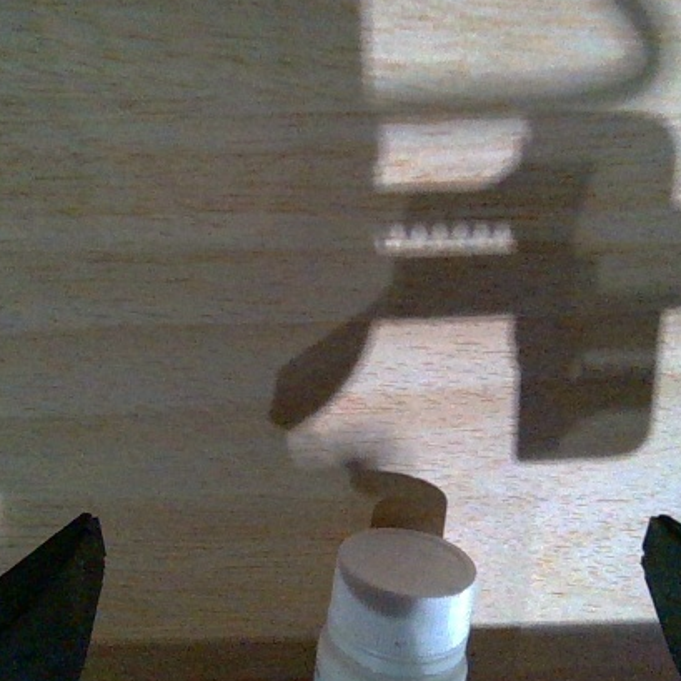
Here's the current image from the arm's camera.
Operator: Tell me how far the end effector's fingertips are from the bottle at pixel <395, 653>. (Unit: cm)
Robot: 2.8
